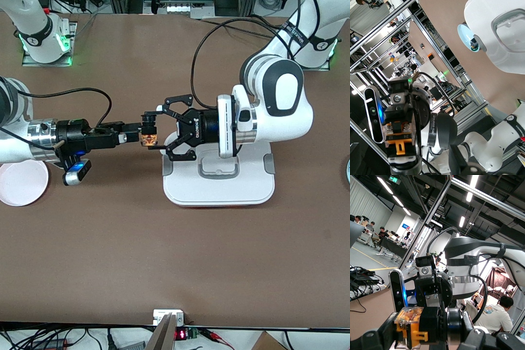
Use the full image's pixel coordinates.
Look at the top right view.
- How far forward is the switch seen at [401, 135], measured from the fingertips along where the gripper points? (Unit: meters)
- About 0.016 meters along the axis.
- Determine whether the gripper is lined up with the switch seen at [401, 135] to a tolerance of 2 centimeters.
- yes
